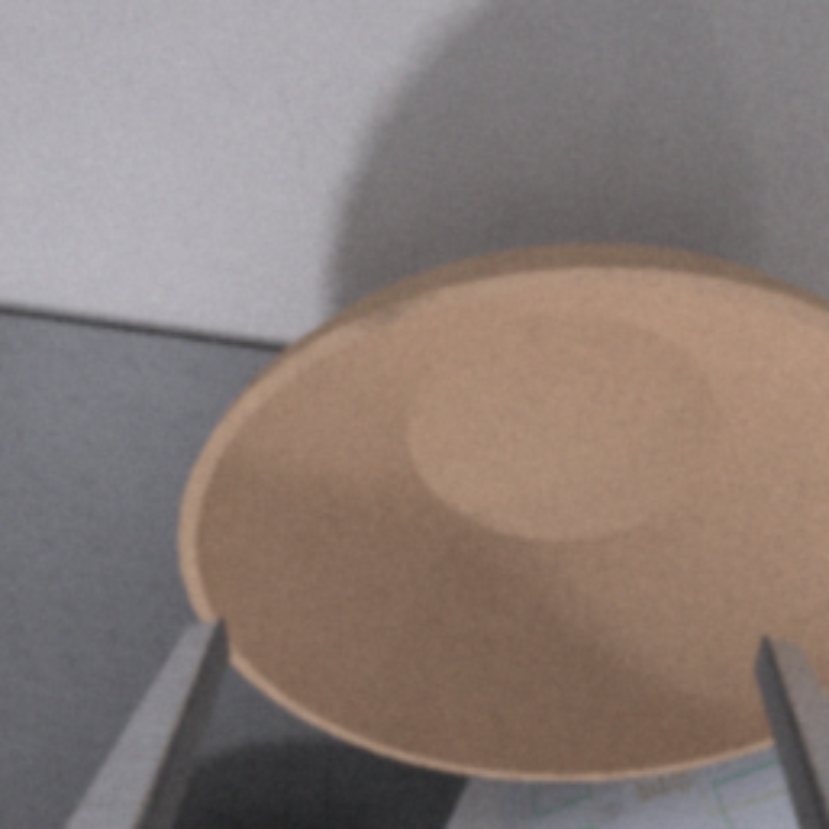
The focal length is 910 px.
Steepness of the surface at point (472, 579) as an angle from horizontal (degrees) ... 38
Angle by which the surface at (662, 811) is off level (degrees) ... 69
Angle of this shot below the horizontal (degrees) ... 47
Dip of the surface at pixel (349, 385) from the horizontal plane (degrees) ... 41
